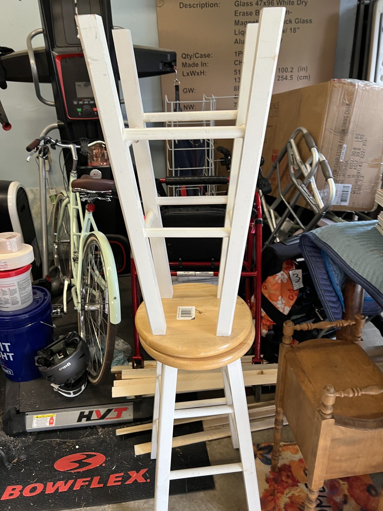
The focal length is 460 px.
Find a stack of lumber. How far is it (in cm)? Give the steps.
Position in the image: (194, 385)
Opposite edges: (112, 394), (273, 402)
Size in pixels = √((273 − 112)² + (402 − 394)²) = 161 px
Real size ≈ 70.2 cm
Depth = focal length × real size / size in pixels = 460 × 70.2 / 161 = 200.6 cm
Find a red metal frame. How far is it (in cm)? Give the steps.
Position in the image: (247, 273)
Opposite edges: (134, 333), (261, 258)
Size in pixels = √((261 − 134)² + (333 − 258)²) = 147 px
Real size ≈ 66.9 cm
Depth = focal length × real size / size in pixels = 460 × 66.9 / 147 = 209.3 cm
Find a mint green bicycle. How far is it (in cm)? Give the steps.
Position in the image: (86, 263)
Opposite edges: (68, 144), (102, 379)
Size in pixels = √((102 − 68)² + (379 − 144)²) = 237 px
Real size ≈ 116.3 cm
Depth = focal length × real size / size in pixels = 460 × 116.3 / 237 = 225.7 cm
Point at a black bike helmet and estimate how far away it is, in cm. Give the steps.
Position in the image: (63, 359)
Opposite edges: (42, 375), (86, 344)
Size in pixels = √((86 − 42)² + (375 − 344)²) = 54 px
Real size ≈ 23.8 cm
Depth = focal length × real size / size in pixels = 460 × 23.8 / 54 = 202.7 cm
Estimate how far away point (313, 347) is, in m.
1.650
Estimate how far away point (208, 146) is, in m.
3.073
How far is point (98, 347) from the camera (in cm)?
225.9
